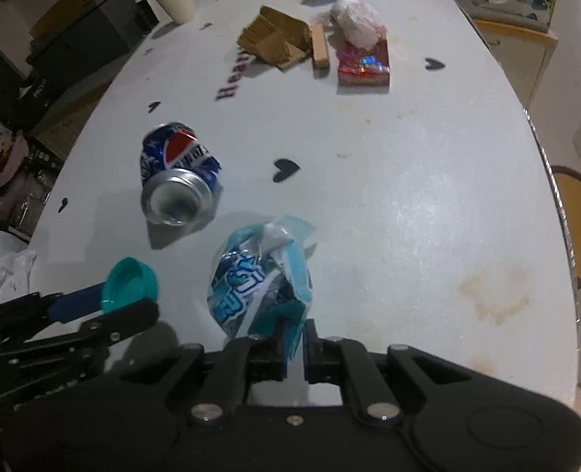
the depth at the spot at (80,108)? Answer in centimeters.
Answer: 123.0cm
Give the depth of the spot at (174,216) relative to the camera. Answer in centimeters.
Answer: 25.5cm
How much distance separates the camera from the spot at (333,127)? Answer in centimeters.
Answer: 28.0cm
